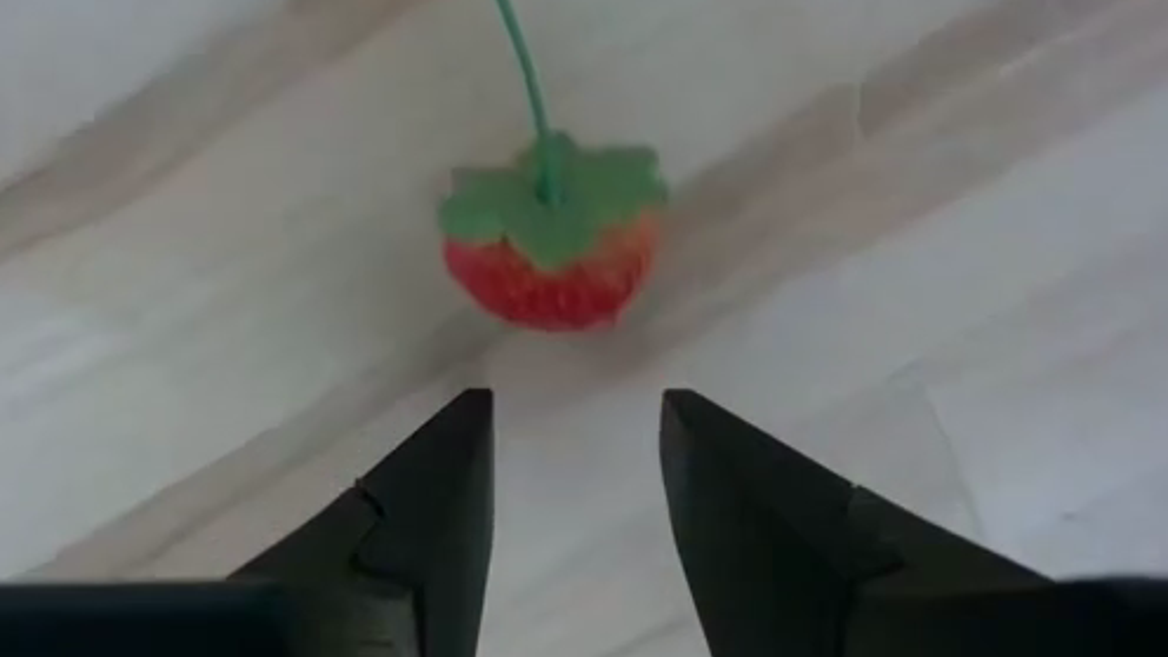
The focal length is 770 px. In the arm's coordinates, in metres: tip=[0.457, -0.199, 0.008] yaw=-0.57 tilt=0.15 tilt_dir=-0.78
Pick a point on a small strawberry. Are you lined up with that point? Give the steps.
Small strawberry: at (547, 220)
Spot straight below the gripper: (574, 403)
Offset right in the picture: about -0.006 m
Offset up in the picture: about 0.031 m
Picture right, in the arm's axes = (cos(yaw), sin(yaw)) = (cos(-0.57), sin(-0.57)) = (0.842, -0.540)
Picture up, in the arm's axes = (-sin(yaw), cos(yaw)) = (0.540, 0.842)
Move = offset right * picture right + offset up * picture up = -0.006 * (0.842, -0.540) + 0.031 * (0.540, 0.842) = (0.012, 0.029) m
New position = tip + move = (0.457, -0.199) + (0.012, 0.029) = (0.469, -0.170) m
Length of the move = sqrt(0.012^2 + 0.029^2) = 0.031 m
Lined up (within 0.02 m)? 0.031 >= 0.02, so no
